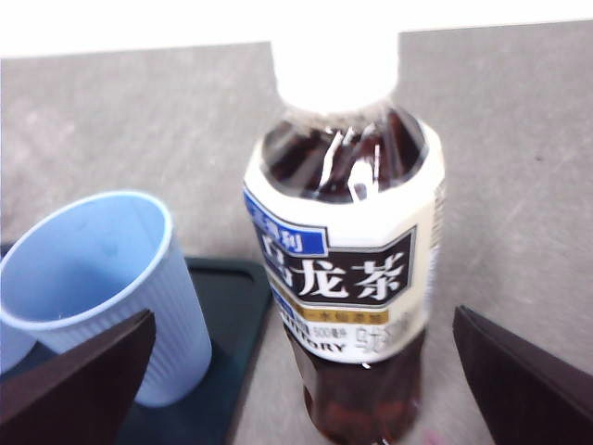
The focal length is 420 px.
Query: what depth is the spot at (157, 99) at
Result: 53.8cm
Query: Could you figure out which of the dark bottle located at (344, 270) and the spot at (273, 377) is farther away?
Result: the spot at (273, 377)
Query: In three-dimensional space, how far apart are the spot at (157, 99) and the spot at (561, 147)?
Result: 45.7cm
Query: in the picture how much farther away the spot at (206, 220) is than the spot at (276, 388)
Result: 11.3cm
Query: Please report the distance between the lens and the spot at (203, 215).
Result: 36.9cm
